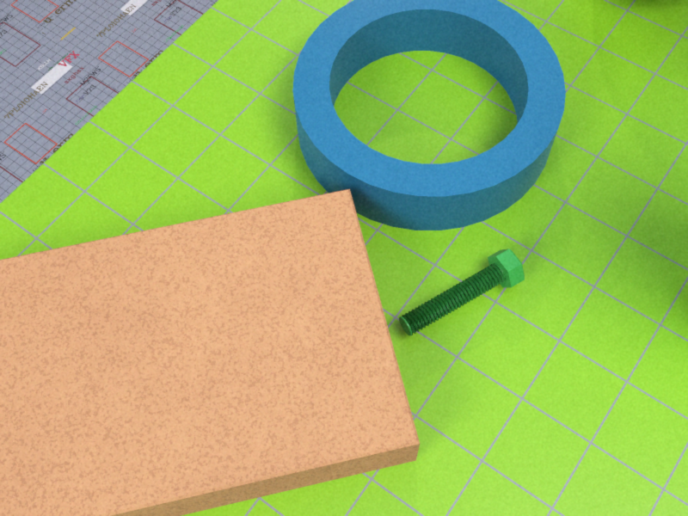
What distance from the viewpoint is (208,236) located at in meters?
0.282

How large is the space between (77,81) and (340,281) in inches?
38.40

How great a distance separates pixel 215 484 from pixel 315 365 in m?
0.048

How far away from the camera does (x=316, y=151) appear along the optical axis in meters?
0.300

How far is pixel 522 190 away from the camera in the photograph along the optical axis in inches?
12.08

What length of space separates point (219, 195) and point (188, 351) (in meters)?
0.077

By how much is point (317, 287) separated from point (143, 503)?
87 mm

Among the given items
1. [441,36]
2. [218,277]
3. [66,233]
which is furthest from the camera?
[441,36]

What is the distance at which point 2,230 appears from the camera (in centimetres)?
31.1

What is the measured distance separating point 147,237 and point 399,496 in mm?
122

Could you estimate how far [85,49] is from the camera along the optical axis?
116.5cm

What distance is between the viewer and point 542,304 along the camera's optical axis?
291 mm

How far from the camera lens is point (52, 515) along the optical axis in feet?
0.782

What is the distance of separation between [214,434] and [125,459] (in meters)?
0.028

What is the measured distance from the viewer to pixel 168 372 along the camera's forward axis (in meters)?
0.259

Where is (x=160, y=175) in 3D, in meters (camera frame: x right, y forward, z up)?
(-0.073, 0.321, 0.033)

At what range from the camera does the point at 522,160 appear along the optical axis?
29.2 cm

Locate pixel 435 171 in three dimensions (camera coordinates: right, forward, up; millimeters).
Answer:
(33, 291, 31)

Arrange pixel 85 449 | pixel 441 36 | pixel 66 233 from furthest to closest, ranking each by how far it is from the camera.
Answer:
pixel 441 36, pixel 66 233, pixel 85 449

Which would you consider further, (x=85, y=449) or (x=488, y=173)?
(x=488, y=173)

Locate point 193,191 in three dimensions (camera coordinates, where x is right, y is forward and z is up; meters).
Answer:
(-0.059, 0.317, 0.026)

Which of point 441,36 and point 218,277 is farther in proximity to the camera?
point 441,36
